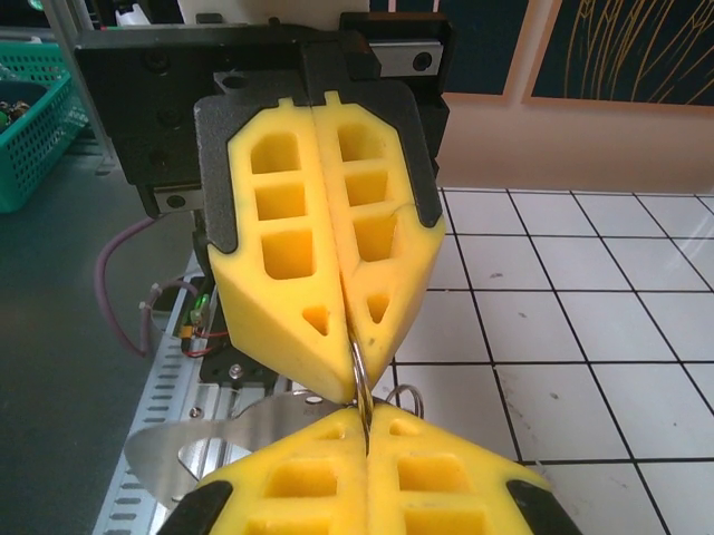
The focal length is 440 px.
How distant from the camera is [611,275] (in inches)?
21.33

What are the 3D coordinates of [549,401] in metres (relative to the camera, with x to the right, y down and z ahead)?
(0.182, 0.123, 0.414)

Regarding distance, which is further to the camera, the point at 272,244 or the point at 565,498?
the point at 565,498

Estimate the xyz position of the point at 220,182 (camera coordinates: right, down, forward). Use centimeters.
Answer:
(-2.8, -1.9, 9.1)

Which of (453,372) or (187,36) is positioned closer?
(187,36)

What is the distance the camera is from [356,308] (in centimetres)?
8.8

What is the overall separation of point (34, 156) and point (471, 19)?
0.598m

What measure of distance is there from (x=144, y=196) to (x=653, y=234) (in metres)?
0.667

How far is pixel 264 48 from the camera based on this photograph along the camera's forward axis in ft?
0.363

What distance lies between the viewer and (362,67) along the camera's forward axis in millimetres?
111

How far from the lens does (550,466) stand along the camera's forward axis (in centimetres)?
37.0

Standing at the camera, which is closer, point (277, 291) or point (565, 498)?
point (277, 291)

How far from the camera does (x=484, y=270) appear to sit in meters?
0.537

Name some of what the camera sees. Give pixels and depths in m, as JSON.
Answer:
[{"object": "green basket", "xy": [34, 123], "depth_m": 0.549}]

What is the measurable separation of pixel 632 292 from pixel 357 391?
54.4 cm

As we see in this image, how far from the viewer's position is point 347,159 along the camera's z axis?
10.6 cm

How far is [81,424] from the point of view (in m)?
0.375

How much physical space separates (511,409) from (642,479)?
0.115 meters
